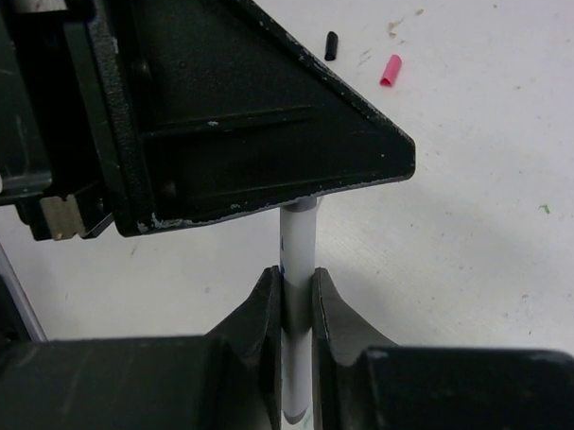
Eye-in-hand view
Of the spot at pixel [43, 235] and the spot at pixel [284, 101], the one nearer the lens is the spot at pixel [43, 235].
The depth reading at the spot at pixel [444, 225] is 0.285 m.
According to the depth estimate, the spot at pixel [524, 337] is 0.240 m from the camera.
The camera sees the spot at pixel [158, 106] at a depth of 0.094 m.
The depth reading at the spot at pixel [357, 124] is 0.106 m.
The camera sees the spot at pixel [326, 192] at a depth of 0.110 m.
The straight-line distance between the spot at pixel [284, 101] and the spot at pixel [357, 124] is 0.022 m.
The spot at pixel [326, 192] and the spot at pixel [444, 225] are 0.209 m apart.
